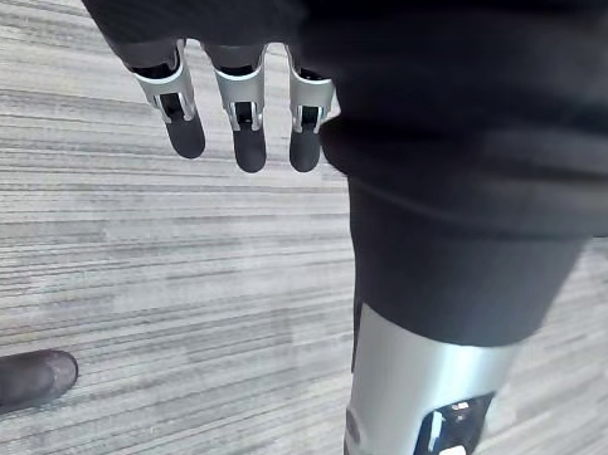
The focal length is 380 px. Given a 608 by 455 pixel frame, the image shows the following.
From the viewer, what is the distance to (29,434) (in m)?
0.496

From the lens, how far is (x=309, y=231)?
2.386ft

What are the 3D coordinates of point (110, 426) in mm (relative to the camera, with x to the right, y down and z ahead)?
(-260, 268, 537)

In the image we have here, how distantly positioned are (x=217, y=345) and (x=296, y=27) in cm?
61.2

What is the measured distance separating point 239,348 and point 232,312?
60 millimetres

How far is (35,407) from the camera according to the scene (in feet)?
1.656

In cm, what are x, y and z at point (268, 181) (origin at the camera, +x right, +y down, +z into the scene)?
(-6.3, -8.5, 70.0)

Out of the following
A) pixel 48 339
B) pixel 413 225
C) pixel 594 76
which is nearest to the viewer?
pixel 594 76

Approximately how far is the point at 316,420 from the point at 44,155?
596mm

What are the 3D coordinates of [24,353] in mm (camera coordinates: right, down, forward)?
(-349, 158, 501)

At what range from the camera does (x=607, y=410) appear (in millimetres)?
1192

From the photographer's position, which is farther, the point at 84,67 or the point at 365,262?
the point at 84,67

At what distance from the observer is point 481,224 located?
54 millimetres

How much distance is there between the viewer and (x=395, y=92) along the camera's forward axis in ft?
0.170

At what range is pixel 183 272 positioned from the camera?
1.989ft

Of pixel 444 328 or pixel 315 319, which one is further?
pixel 315 319

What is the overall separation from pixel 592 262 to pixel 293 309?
1196 mm

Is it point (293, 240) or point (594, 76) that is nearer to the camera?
point (594, 76)

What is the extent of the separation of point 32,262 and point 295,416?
1.518ft

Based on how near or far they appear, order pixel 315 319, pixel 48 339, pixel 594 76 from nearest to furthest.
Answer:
pixel 594 76 < pixel 48 339 < pixel 315 319

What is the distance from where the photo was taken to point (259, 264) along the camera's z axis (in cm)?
66.9

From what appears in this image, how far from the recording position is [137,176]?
1.947 feet

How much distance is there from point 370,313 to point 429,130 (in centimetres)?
4.0
